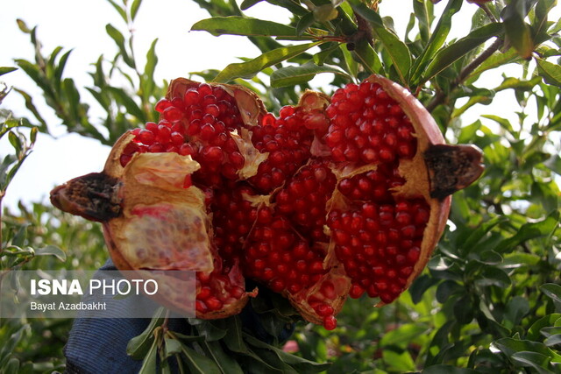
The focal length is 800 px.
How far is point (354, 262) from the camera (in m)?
0.367
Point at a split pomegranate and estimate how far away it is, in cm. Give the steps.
Location: (280, 194)
Edge pixels: (55, 201), (479, 173)
Span in the image = √((479 − 55)² + (201 − 173)²) = 425 px
Actual span ≈ 19.4 cm
Distance from the camera = focal length × actual span / span in the image = 800 × 19.4 / 425 = 36.5 cm
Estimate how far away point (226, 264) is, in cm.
37.8
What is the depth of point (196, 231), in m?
0.354
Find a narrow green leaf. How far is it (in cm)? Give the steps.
Location: (243, 27)
Edge pixels: (193, 24), (295, 30)
Span in the image = √((295 − 193)² + (30 − 24)²) = 102 px
Actual span ≈ 5.0 cm
Distance from the camera = focal length × actual span / span in the image = 800 × 5.0 / 102 = 39.2 cm
